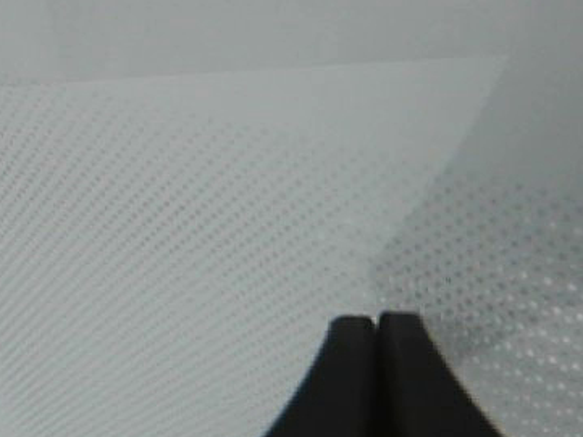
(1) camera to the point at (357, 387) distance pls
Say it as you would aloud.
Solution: Four inches.
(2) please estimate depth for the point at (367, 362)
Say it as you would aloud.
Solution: Four inches.
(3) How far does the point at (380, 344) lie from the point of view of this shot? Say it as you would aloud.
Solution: Four inches.
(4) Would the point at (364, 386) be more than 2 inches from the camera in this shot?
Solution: Yep.
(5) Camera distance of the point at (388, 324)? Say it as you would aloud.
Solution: Four inches.
